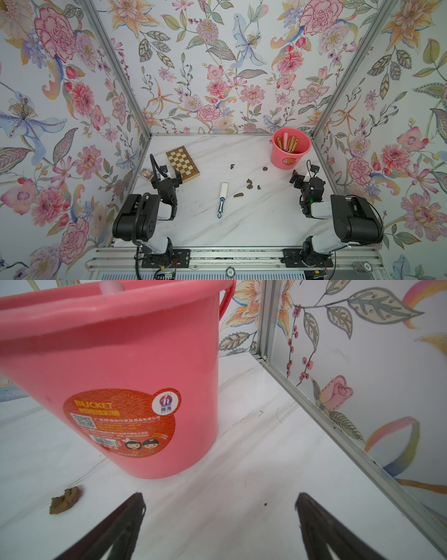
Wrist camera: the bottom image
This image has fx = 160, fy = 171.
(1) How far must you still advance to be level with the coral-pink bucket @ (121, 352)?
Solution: about 3.3 cm
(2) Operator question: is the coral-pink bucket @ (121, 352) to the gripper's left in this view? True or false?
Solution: true
